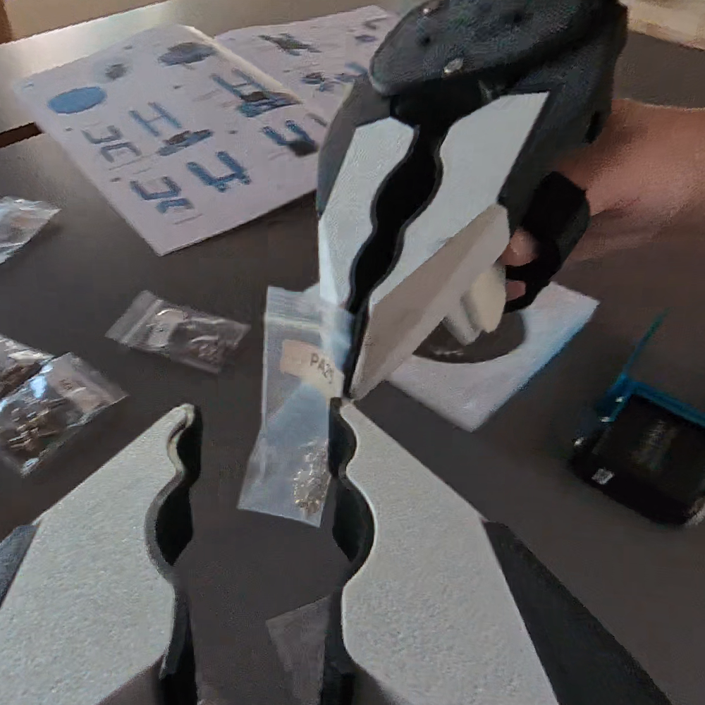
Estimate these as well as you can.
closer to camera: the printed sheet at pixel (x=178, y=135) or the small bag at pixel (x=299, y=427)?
The small bag.
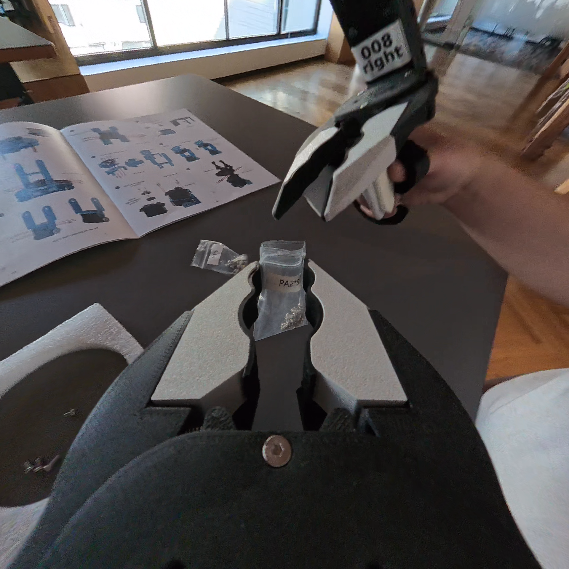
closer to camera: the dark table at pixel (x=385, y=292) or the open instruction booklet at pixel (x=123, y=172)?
The dark table.
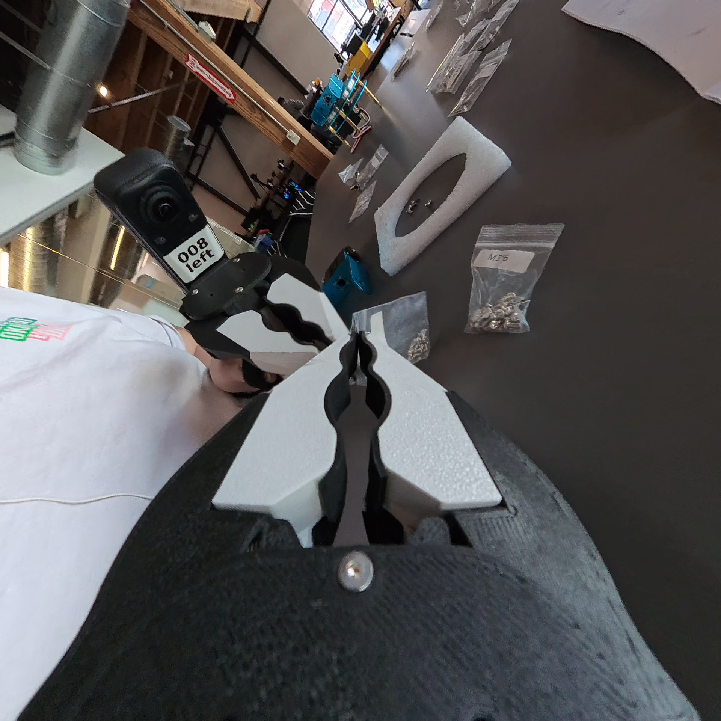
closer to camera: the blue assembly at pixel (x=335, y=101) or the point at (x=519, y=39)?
The point at (x=519, y=39).
